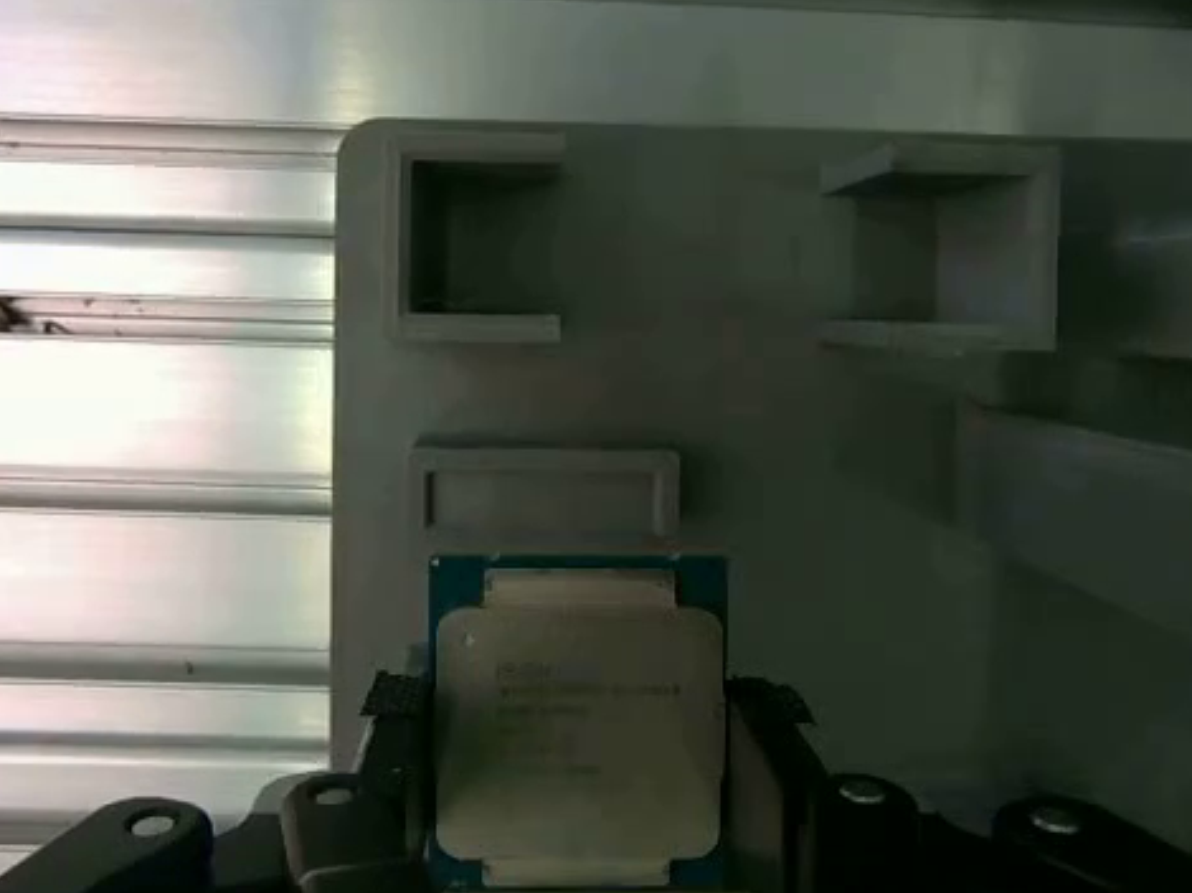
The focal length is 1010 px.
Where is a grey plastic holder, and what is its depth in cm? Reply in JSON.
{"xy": [957, 221], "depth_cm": 21.3}
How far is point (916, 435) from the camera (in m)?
0.227
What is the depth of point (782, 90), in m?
0.228
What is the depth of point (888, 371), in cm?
22.6
